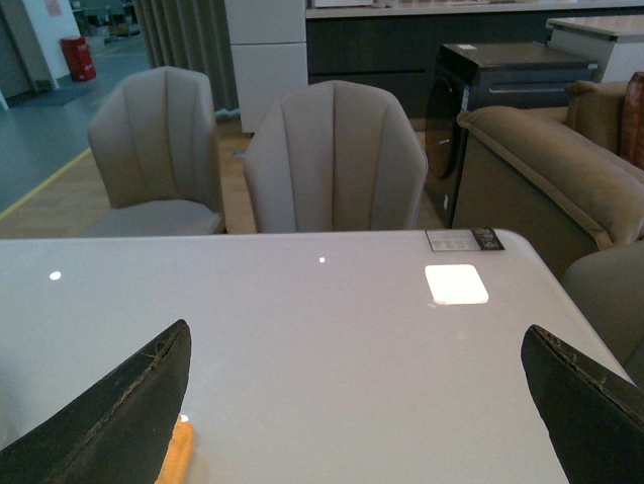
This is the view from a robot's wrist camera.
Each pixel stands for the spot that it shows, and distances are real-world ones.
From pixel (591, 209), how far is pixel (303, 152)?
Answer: Roughly 753 mm in a straight line.
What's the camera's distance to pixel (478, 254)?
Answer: Depth: 782 mm.
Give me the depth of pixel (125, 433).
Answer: 72 mm.
